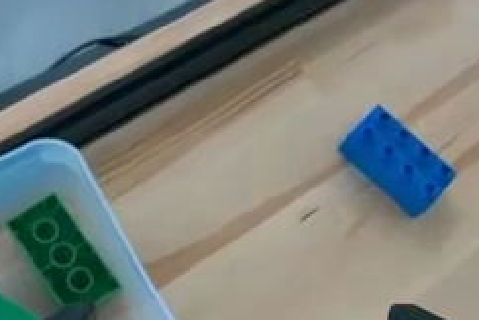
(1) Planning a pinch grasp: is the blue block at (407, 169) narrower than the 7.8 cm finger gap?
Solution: yes
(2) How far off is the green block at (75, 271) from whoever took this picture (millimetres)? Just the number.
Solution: 338
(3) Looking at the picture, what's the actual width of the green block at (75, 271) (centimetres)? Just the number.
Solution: 3.0
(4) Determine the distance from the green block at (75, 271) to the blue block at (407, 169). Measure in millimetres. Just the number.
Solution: 204
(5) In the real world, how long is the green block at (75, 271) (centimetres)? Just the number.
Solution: 6.1
